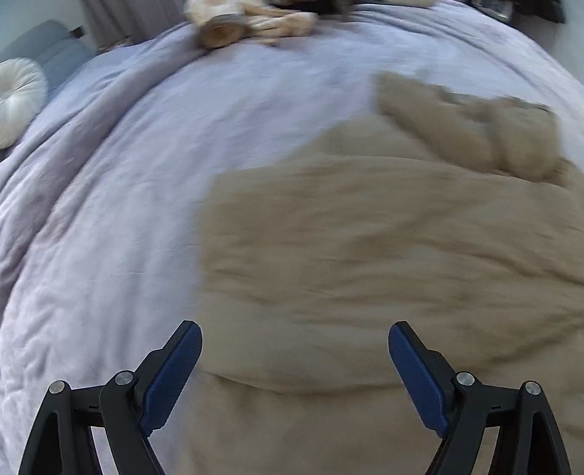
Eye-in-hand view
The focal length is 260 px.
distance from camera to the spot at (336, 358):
0.14 m
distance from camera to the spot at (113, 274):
0.24 m
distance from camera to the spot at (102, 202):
0.30 m
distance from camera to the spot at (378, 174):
0.18 m
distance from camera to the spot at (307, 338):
0.15 m
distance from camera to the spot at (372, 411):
0.12 m
